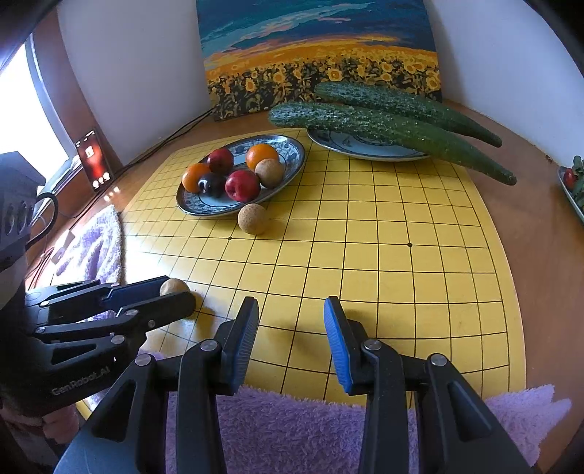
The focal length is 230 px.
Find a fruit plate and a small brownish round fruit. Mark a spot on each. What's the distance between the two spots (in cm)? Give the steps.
Fruit plate: at (360, 147), depth: about 22.6 cm
Small brownish round fruit: at (252, 218), depth: about 16.6 cm
Difference in the image plane: about 13.8 cm
Depth difference = 22.6 - 16.6 = 6.0 cm
Distance = sqrt(difference in the image plane^2 + depth difference^2) = sqrt(13.8^2 + 6.0^2) = 15.0 cm
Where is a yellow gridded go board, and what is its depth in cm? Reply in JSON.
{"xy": [404, 241], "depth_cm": 14.8}
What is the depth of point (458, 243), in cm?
13.5
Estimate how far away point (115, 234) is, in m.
0.22
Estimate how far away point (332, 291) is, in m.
0.14
